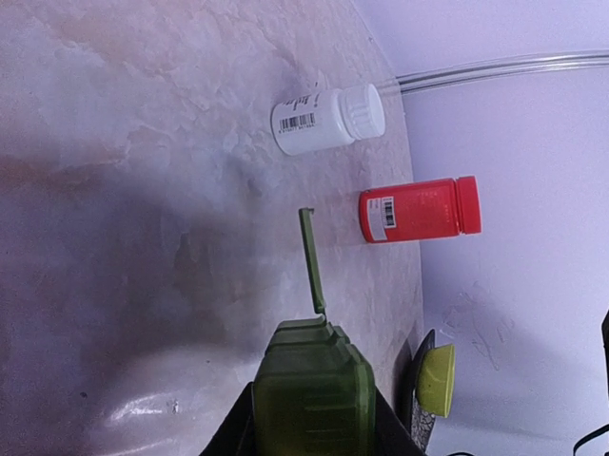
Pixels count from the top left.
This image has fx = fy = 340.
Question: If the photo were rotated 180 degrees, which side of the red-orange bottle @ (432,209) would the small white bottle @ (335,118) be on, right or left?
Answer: Right.

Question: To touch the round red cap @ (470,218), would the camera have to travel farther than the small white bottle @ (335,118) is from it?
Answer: Yes.

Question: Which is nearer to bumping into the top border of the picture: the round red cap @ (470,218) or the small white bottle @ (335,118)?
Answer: The small white bottle.

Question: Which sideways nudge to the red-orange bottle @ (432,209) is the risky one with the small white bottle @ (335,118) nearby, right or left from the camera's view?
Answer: Left.

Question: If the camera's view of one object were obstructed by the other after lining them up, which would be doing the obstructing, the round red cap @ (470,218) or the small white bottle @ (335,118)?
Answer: The small white bottle.

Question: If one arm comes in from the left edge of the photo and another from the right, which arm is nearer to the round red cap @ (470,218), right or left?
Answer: Right.

